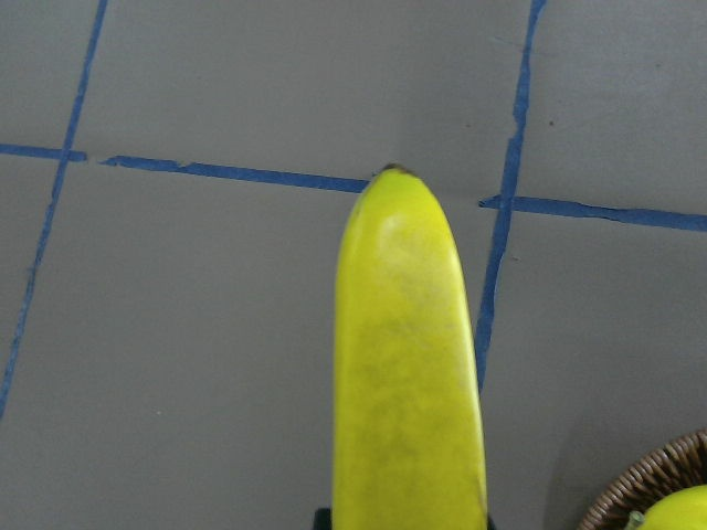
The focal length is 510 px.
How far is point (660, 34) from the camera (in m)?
0.333
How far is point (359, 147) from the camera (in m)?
0.386
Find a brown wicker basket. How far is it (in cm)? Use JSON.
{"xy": [676, 466], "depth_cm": 26.2}
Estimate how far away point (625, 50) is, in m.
0.338
